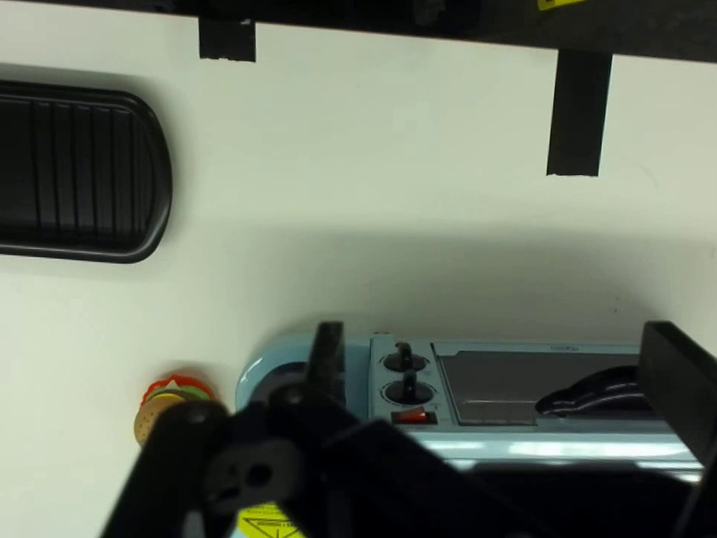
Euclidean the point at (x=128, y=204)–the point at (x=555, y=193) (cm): 40.1
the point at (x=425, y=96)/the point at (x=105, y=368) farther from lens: point at (x=105, y=368)
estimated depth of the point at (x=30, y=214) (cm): 52.5
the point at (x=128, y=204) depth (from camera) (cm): 51.9
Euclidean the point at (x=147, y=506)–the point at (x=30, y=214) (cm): 52.3
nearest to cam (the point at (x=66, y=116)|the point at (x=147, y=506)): point at (x=147, y=506)
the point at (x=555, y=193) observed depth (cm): 51.5
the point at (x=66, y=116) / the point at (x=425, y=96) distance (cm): 32.1
